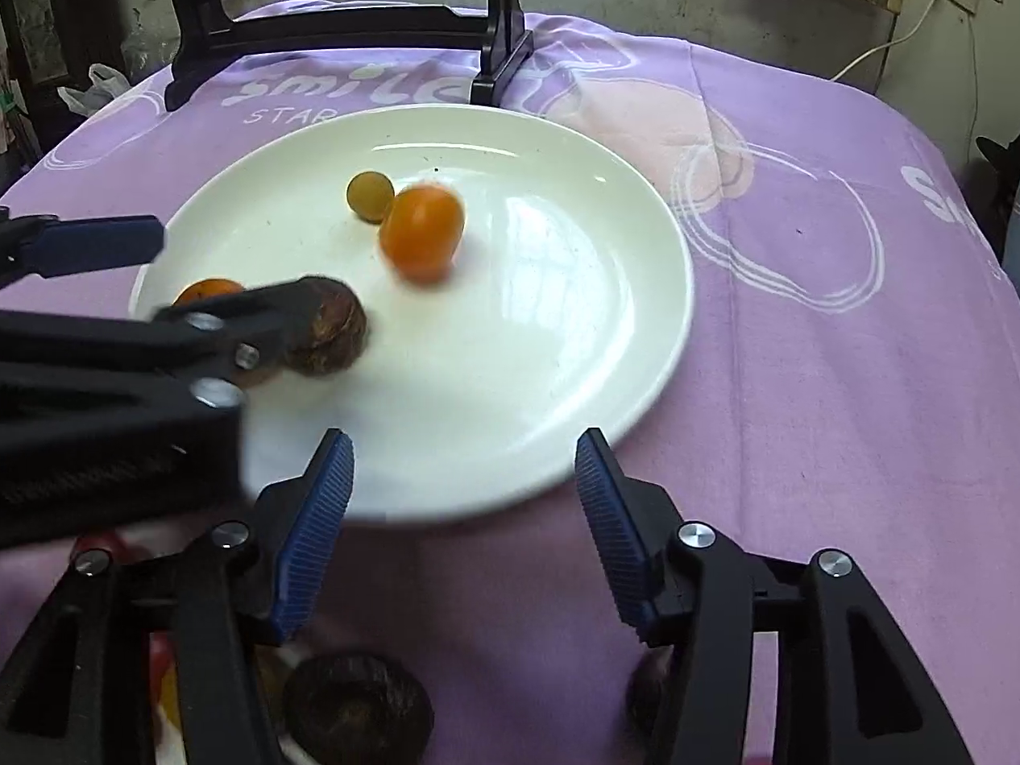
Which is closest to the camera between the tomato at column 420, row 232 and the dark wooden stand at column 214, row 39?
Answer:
the tomato
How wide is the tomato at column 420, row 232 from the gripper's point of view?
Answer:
approximately 3.4 centimetres
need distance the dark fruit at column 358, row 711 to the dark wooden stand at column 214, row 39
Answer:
approximately 58.2 centimetres
